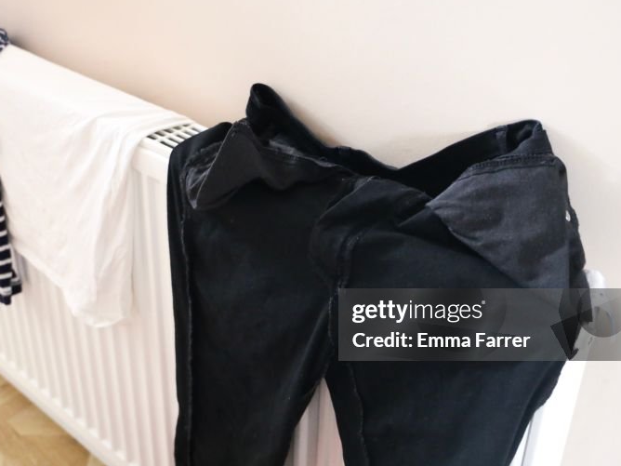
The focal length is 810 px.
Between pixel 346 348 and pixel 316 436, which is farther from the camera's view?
pixel 316 436

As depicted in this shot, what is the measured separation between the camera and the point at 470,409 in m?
0.74

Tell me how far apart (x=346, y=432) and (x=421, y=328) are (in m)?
0.16

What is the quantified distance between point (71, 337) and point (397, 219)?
754 mm

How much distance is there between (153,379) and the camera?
3.86ft

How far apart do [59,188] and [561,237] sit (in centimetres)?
68

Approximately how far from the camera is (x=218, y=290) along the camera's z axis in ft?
2.98

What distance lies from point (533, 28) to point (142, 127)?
1.56ft

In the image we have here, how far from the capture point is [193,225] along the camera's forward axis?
902 millimetres

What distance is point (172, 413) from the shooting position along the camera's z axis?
1.19m

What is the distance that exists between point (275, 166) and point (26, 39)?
0.65 metres

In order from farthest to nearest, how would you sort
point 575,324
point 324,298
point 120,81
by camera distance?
1. point 120,81
2. point 324,298
3. point 575,324

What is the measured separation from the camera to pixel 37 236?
3.89 feet

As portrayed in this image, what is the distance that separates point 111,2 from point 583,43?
0.64 metres

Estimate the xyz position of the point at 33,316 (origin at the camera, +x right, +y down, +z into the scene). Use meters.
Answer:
(-0.48, 0.15, 1.38)

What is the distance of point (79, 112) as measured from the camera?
3.32ft

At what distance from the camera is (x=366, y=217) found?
75cm

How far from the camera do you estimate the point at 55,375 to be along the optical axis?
143 centimetres

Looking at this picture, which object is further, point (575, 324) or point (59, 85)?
point (59, 85)

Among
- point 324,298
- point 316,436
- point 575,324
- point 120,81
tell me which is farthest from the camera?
point 120,81

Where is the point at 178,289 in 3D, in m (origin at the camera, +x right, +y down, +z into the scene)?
(-0.16, 0.07, 0.96)

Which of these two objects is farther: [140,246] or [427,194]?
[140,246]

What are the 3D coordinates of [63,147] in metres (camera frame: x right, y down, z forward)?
(-0.33, -0.11, 1.05)
